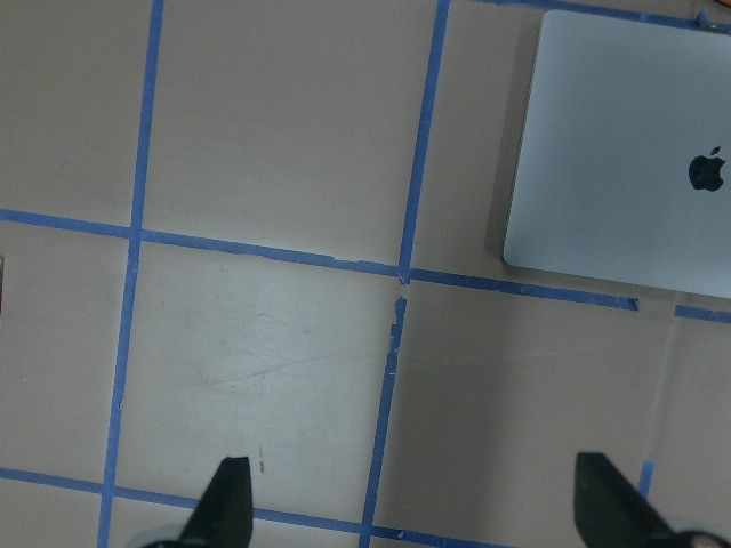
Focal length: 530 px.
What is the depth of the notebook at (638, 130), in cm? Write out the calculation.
Physical size ≈ 21.0 cm
Edges: (615, 280), (655, 25)
Size in pixels = √((655 - 615)² + (280 - 25)²) = 258 px
Depth = focal length × physical size / size in pixels = 530 × 21.0 / 258 = 43.1 cm
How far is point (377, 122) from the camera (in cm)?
44.5
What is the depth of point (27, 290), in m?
0.467
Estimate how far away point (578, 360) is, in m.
0.461
